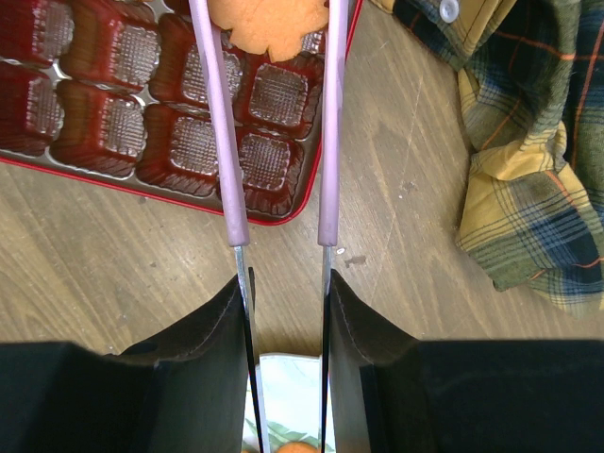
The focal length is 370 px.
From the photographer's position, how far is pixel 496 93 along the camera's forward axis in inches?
8.80

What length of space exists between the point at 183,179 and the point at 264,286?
94mm

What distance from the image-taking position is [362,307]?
102 mm

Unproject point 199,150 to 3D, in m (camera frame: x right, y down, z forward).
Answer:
(-0.067, -0.050, 0.236)

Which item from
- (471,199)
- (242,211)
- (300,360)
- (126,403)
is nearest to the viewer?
(126,403)

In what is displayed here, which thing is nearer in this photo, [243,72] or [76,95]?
[76,95]

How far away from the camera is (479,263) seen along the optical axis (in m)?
0.236

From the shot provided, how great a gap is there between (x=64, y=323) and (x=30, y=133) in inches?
5.20

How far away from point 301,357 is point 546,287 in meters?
0.176

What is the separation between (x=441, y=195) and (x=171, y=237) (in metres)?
0.192

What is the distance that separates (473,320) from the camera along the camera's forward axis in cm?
29.3

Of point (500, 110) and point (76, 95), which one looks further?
point (500, 110)

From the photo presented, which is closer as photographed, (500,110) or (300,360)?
(500,110)

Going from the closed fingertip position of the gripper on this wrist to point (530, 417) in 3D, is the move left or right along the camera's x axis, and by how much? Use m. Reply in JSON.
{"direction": "right", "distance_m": 0.024}

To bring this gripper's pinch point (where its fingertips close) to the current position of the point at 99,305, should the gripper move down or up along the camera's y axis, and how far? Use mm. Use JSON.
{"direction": "down", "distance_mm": 35}

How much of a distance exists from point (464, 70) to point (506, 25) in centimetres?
3.2

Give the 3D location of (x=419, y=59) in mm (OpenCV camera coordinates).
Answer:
(75, -110, 239)

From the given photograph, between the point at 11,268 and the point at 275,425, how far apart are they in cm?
22.3

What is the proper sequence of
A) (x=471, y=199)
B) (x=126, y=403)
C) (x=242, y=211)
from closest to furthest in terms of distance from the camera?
(x=126, y=403), (x=242, y=211), (x=471, y=199)

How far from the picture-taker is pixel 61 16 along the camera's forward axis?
0.210 metres

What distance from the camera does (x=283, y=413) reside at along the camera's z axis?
291mm

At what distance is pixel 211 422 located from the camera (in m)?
0.069

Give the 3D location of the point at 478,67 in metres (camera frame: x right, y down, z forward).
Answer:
(0.107, -0.099, 0.225)

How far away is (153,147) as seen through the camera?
210mm

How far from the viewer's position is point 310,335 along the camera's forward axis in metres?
0.283

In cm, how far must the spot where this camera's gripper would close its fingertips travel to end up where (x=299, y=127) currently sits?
12.0

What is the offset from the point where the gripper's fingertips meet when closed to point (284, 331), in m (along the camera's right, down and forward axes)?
(-0.009, 0.058, 0.131)
